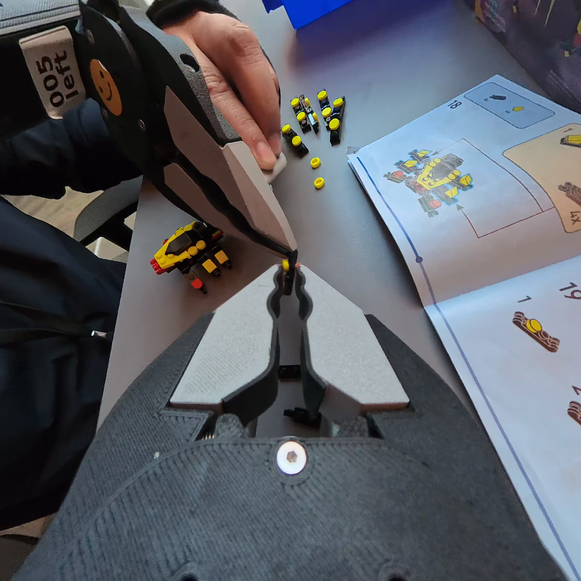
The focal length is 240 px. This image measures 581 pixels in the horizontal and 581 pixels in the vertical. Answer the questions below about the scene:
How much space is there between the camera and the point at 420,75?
185mm

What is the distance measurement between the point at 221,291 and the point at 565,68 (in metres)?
0.243

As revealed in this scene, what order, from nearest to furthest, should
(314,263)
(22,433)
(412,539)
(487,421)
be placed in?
(412,539), (487,421), (314,263), (22,433)

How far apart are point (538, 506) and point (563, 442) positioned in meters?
0.027

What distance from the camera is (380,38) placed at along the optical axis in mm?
215

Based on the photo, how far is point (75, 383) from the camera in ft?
0.932

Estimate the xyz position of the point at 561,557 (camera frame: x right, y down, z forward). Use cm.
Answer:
(9.9, 9.8, 8.9)

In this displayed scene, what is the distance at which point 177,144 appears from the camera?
139mm

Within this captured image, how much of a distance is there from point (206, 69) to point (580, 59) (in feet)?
0.604

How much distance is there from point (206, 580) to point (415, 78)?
27.6 centimetres

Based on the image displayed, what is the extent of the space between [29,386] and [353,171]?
0.375m

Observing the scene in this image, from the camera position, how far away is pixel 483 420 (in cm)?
10.9

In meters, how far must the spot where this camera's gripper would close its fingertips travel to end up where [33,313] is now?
0.311

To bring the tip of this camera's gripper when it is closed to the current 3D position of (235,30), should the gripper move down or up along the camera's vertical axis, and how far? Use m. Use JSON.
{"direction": "up", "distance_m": 0.117}

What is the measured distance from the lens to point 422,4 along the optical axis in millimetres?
206

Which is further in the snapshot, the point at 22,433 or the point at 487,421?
the point at 22,433

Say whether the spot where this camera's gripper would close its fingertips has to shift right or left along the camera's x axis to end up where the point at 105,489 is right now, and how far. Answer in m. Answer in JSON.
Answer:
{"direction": "left", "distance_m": 0.036}

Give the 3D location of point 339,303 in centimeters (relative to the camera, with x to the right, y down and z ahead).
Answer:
(2.0, 0.5, 10.2)

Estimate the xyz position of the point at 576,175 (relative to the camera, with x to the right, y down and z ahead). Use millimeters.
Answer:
(127, -51, 108)

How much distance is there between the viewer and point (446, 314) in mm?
126

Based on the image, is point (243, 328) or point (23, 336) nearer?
point (243, 328)

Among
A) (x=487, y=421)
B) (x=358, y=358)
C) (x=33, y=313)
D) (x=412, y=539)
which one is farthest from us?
(x=33, y=313)

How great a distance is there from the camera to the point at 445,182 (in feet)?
0.443

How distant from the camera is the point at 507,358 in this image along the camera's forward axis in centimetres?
11.1

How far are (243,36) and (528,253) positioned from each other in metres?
0.176

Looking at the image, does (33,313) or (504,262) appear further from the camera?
(33,313)

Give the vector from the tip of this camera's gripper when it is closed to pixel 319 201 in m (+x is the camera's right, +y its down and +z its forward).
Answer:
(0.023, -0.055, 0.038)
